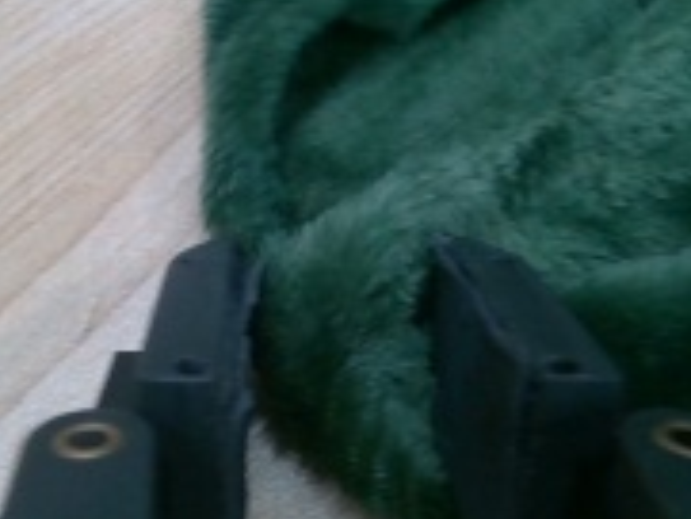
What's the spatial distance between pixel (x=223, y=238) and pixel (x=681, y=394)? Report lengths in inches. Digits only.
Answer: 2
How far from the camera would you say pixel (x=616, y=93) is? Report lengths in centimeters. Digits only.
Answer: 10
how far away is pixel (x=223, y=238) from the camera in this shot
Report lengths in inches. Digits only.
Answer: 4
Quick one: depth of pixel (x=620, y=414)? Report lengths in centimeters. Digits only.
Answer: 7
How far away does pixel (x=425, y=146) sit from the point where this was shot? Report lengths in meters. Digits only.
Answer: 0.10
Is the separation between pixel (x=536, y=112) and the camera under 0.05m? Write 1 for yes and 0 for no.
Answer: 0
